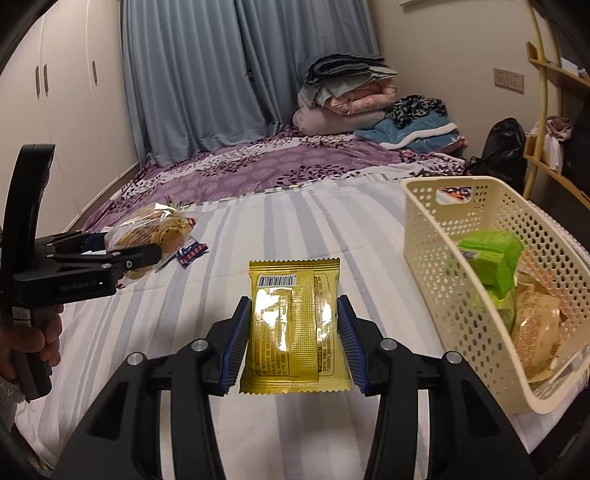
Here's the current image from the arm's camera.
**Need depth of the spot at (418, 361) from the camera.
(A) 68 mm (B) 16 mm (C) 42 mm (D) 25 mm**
A

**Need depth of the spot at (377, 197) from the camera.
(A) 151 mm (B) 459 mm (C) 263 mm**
B

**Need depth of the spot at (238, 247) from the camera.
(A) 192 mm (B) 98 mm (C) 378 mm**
C

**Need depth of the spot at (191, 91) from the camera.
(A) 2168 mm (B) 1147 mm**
B

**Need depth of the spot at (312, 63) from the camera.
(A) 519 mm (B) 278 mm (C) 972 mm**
C

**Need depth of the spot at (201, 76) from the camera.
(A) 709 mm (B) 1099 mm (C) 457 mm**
B

